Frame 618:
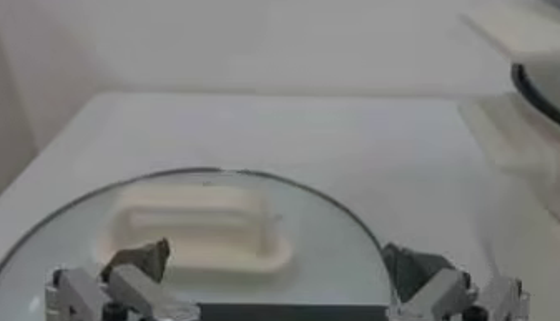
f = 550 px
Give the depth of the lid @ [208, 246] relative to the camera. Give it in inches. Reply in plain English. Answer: Looks like 14.6 inches.
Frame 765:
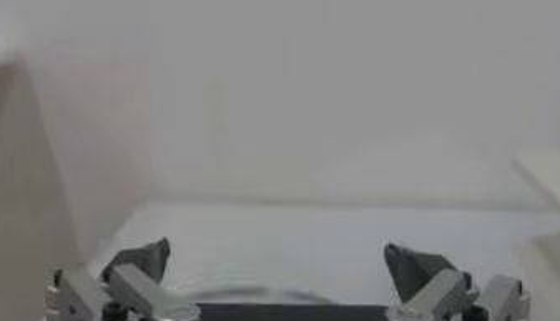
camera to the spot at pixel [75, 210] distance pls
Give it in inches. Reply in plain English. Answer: Close to 29.4 inches.
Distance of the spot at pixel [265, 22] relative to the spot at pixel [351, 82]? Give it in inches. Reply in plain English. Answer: They're about 4.9 inches apart.
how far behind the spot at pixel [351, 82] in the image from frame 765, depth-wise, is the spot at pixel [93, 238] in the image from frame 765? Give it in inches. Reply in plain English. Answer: I'd say 4.4 inches.
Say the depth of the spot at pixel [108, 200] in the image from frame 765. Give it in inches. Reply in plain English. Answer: I'd say 29.0 inches.
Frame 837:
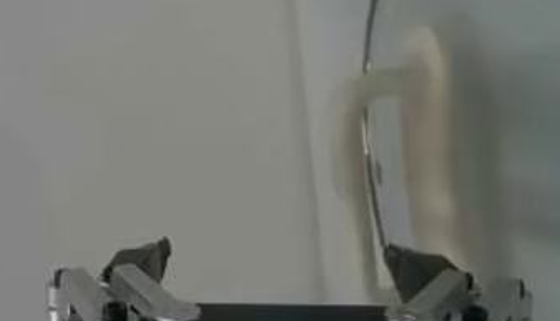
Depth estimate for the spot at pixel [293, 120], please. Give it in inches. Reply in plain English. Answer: Approximately 22.4 inches.
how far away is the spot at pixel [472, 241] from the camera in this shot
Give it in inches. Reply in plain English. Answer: Approximately 9.9 inches.
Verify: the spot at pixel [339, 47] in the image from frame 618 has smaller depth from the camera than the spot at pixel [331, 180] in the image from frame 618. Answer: nope
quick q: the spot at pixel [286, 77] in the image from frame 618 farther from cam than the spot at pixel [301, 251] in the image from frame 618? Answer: yep
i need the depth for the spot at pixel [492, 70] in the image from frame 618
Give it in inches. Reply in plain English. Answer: Estimated at 25.9 inches.
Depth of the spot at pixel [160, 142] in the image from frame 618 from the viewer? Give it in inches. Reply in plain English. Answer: It's about 22.7 inches away.
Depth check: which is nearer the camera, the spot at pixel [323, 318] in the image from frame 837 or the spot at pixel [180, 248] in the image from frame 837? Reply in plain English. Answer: Closer: the spot at pixel [323, 318] in the image from frame 837
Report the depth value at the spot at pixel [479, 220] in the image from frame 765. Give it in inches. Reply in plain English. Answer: Maybe 25.1 inches.
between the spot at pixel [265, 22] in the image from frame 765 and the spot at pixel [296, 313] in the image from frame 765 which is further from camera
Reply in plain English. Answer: The spot at pixel [265, 22] in the image from frame 765 is deeper.
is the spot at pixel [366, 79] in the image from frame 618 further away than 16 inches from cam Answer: yep
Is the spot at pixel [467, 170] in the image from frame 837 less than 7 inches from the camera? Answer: nope
